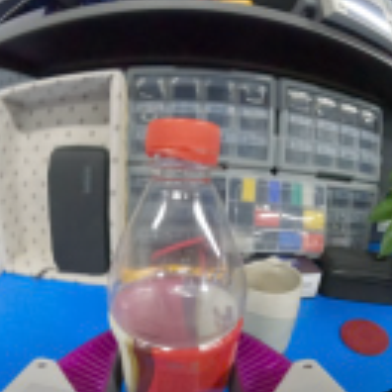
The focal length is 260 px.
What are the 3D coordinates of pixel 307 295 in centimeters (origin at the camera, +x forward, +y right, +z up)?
(38.2, 19.0, -16.0)

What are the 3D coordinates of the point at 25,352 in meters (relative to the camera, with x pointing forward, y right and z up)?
(0.209, -0.196, -0.176)

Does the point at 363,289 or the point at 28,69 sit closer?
the point at 363,289

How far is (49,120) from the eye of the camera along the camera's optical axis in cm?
41.9

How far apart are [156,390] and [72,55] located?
0.590 m

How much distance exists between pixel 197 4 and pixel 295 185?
1.118 ft

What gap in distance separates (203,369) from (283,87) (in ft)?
1.589

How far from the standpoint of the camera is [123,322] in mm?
82

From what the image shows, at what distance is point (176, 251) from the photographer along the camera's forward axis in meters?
0.084

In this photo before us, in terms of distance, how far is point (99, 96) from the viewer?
1.364 feet

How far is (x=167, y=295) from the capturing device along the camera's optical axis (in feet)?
0.264

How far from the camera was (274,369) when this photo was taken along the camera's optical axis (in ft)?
0.286

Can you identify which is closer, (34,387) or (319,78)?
(34,387)

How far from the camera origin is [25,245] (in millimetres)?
454

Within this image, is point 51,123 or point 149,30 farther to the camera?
point 51,123

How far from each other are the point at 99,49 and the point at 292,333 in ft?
1.974

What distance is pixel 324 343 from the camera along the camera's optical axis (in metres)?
0.269
